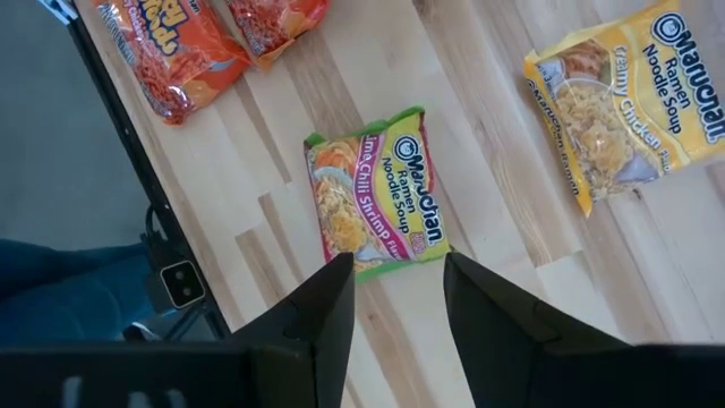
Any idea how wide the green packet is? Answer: 0.11 m
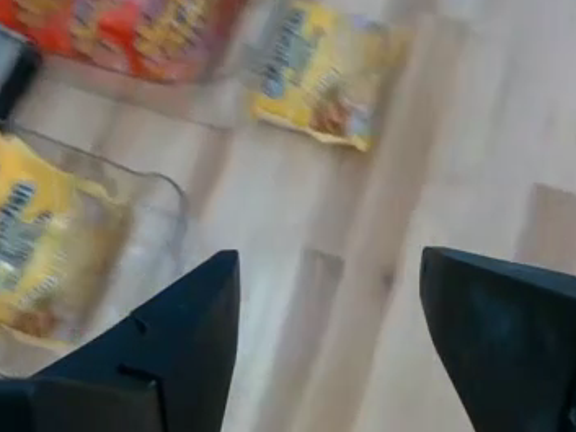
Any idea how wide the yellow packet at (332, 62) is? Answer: 0.11 m
